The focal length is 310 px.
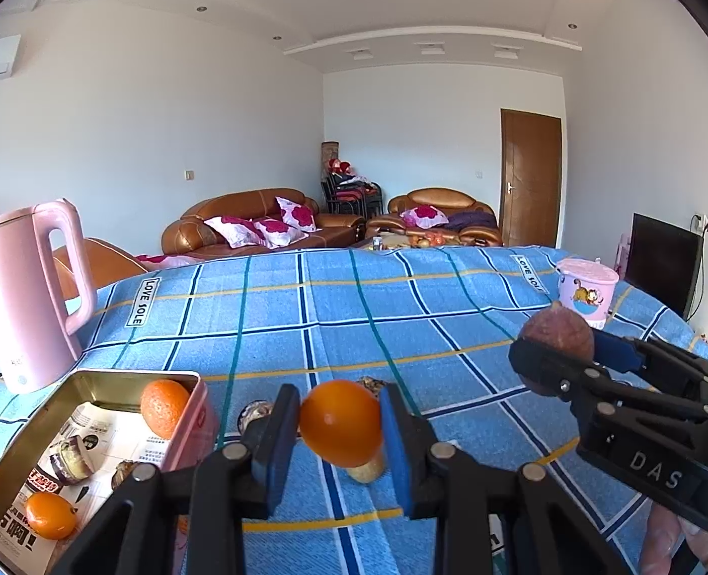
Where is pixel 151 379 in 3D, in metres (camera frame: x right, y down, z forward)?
(-0.159, 0.069, 0.195)

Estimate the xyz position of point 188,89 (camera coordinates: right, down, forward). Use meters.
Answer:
(-1.472, -1.877, 2.098)

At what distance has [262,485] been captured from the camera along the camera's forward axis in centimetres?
6.4

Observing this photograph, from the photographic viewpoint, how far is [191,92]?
2144 mm

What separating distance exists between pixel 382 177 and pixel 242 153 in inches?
80.58

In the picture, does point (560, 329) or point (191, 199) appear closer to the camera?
point (560, 329)

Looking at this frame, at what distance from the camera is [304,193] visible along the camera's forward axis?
11.909ft

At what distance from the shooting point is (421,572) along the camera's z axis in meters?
0.103

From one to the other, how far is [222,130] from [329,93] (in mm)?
2253

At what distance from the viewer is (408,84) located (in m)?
3.655

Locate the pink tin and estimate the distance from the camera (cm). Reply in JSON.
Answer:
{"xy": [95, 388], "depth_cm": 19.6}

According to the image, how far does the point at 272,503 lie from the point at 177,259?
5.020 feet

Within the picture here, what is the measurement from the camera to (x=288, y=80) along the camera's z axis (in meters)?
3.332

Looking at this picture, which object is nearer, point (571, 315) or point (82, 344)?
point (571, 315)

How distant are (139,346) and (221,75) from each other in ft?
10.711

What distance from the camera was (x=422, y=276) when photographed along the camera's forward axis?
0.439 m

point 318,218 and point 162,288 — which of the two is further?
point 318,218

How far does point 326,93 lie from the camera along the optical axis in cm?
408.4

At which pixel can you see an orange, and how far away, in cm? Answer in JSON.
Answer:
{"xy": [340, 421], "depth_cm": 10.7}
